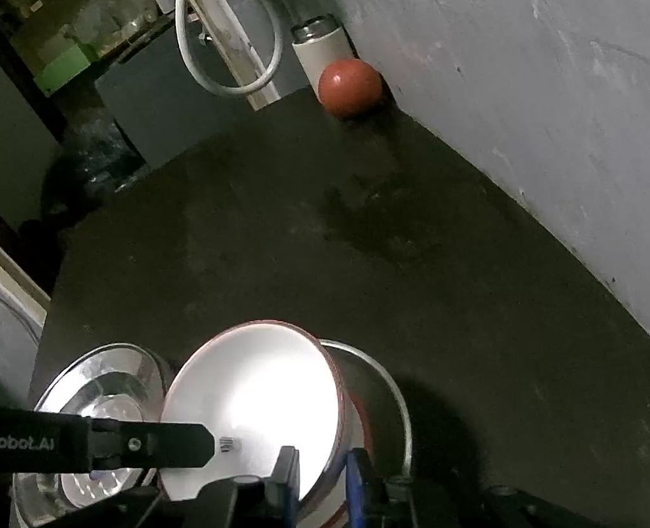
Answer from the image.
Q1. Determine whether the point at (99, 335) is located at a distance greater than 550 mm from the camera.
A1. No

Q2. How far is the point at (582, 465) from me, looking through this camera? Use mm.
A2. Approximately 185 mm

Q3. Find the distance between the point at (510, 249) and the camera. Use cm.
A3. Approximately 30.0 cm

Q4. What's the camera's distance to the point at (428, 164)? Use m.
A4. Approximately 0.407 m

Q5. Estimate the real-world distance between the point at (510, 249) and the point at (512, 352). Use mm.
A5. Approximately 82 mm

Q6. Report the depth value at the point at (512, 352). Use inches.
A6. Approximately 9.7 in

